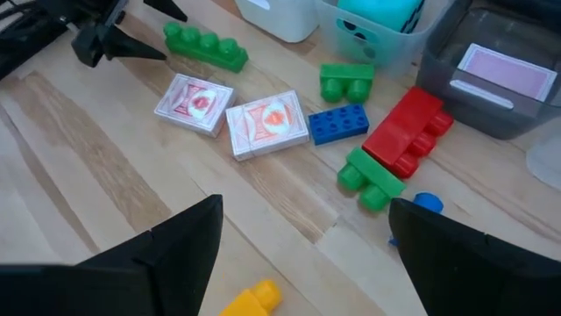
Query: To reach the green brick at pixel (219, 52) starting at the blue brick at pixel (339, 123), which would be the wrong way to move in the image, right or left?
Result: right
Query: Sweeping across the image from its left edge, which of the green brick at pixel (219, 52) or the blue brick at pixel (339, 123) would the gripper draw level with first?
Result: the green brick
